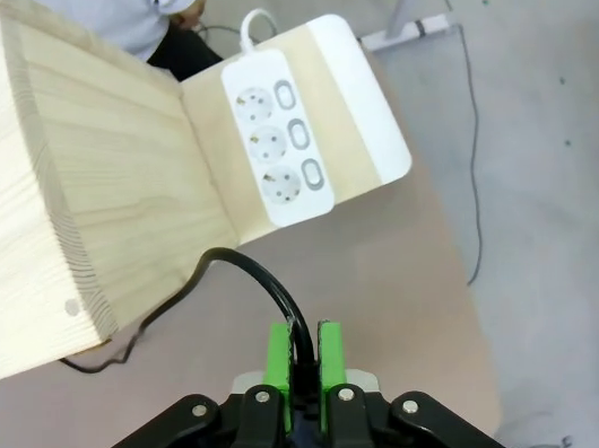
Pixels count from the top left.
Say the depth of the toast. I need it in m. no toast in this image
Which is nearer to us in this shot, the power strip or the spot at (441, 138)? the power strip
Tell me the distance from the viewpoint to the spot at (580, 88). I need it in m. 1.312 m
What depth would a depth sensor at the camera report for the spot at (196, 208) (m)? 0.353 m
